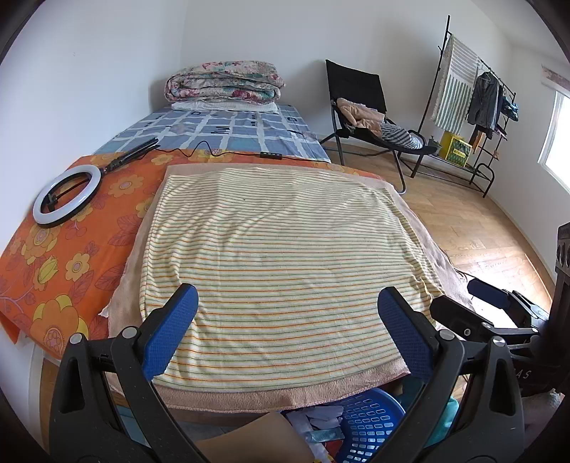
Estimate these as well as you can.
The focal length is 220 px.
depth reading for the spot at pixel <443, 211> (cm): 133.4
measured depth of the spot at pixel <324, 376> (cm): 21.9
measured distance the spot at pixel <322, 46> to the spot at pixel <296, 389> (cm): 203.9
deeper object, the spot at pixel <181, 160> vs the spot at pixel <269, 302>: spot at pixel <181, 160>
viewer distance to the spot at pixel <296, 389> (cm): 20.4
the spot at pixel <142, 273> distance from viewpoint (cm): 26.8
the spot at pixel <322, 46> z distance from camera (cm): 134.9
